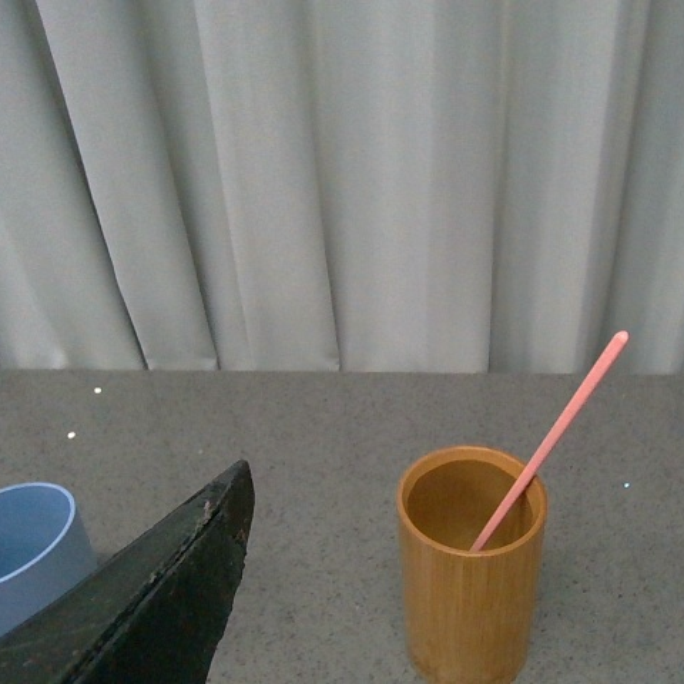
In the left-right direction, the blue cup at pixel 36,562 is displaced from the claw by 22.2 cm to the left.
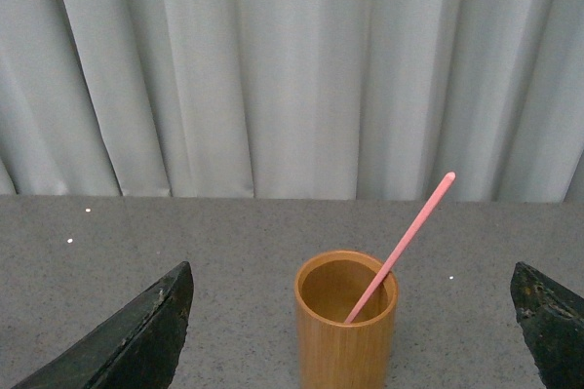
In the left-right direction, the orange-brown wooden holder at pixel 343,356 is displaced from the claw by 1.5 cm to the right.
